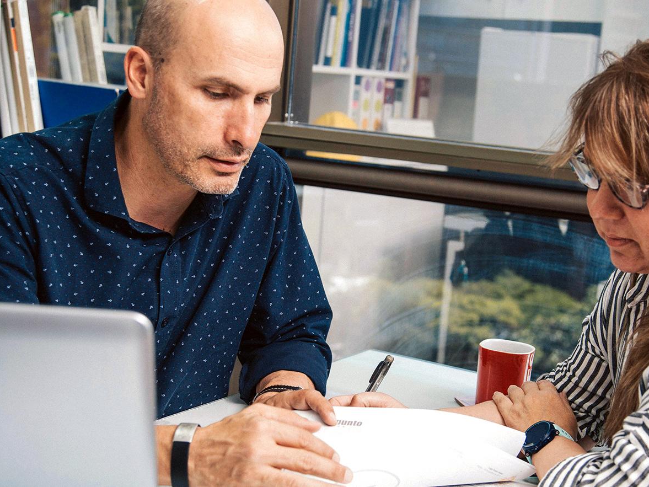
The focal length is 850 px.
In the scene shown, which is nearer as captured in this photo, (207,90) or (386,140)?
(207,90)

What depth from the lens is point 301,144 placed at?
2722mm

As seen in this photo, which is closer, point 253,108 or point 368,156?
point 253,108

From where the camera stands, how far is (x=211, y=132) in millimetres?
1341

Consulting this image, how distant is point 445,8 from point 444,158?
77cm

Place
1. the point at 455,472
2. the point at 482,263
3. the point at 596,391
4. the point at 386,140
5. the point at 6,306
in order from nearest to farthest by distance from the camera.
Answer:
the point at 6,306, the point at 455,472, the point at 596,391, the point at 386,140, the point at 482,263

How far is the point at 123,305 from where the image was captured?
4.56ft

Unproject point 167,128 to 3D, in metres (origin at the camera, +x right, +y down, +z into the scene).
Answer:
(-0.25, -0.18, 1.36)

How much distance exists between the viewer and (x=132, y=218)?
54.3 inches

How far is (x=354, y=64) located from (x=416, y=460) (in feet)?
7.44

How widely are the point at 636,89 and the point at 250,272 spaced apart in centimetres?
81

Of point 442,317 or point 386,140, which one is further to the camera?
point 442,317

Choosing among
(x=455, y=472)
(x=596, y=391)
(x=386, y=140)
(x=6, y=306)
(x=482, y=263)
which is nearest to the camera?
(x=6, y=306)

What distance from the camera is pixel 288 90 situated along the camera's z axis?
110 inches

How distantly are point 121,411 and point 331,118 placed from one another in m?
2.39

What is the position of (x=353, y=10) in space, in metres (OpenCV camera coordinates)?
(0.10, -0.82, 2.99)

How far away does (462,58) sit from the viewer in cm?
300

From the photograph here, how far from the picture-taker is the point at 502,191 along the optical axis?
2.44 meters

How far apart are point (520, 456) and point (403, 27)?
2.28 meters

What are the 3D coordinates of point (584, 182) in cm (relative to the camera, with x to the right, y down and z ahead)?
(32, -8, 105)

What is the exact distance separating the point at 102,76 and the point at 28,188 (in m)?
1.62

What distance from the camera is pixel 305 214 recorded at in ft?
10.2

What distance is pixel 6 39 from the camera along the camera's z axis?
2.62m
